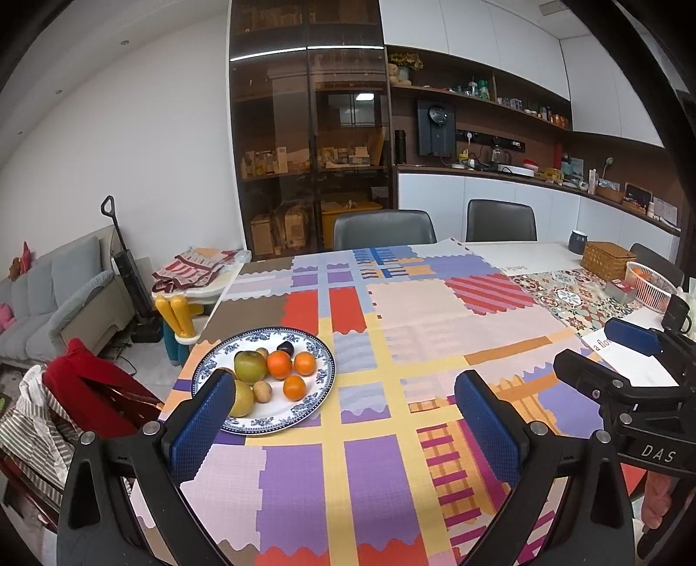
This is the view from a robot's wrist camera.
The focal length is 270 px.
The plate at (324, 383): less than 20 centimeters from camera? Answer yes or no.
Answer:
No
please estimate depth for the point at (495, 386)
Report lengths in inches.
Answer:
12.8 inches
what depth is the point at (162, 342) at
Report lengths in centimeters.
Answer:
163.7 centimeters
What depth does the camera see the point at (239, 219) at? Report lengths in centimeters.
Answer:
134.3 centimeters
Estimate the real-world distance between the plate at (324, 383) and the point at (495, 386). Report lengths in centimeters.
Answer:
24.5 centimeters
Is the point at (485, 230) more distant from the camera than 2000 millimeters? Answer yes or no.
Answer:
No
